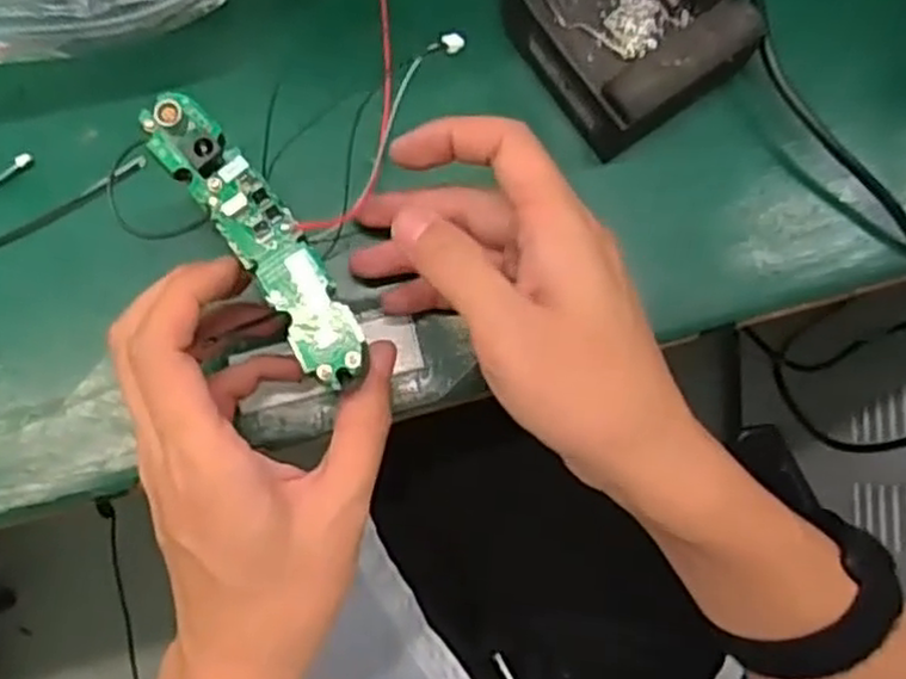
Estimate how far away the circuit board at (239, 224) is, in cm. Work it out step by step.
Opposite edges: (157, 98), (357, 378)
Actual span: about 11.5 cm
Span in the image = sqrt((357 - 157)^2 + (378 - 98)^2) = 344 px
Focal length: about 840 px
Depth = focal length * actual span / span in the image = 840 * 11.5 / 344 = 28.1 cm
